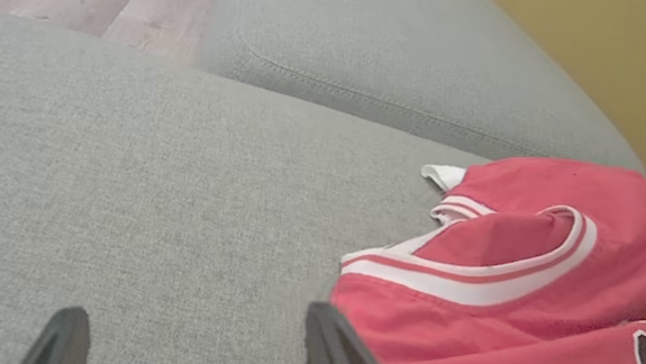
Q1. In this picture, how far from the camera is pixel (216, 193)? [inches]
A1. roughly 11 inches

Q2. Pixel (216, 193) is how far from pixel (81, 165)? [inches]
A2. roughly 3 inches

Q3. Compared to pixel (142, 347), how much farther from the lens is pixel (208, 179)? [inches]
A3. roughly 4 inches

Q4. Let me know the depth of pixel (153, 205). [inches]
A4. roughly 10 inches

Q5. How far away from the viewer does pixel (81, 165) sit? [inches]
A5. roughly 10 inches

